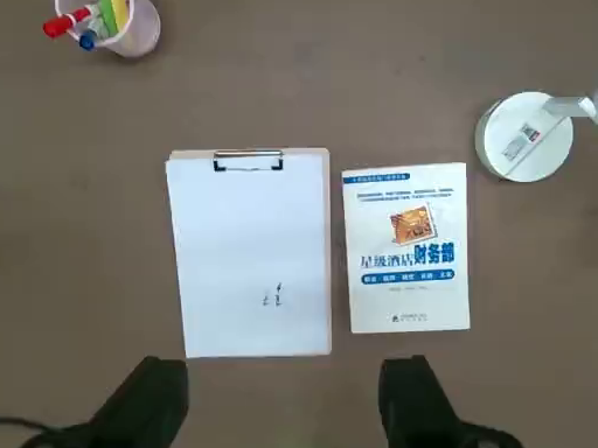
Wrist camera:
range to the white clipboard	65.6 cm
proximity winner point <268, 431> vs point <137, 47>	Point <137, 47>
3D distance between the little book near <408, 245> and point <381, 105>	19.8 cm
